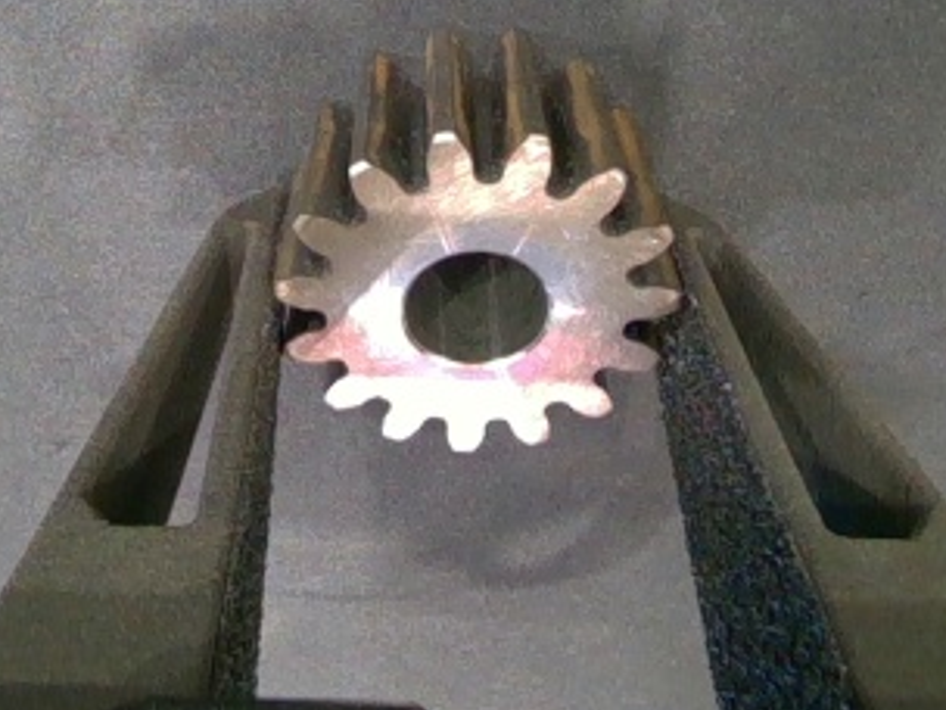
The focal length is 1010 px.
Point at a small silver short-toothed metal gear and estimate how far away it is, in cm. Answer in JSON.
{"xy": [483, 222], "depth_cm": 10.0}
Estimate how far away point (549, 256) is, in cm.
10.2
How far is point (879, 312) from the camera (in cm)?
13.8
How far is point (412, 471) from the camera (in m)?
0.158
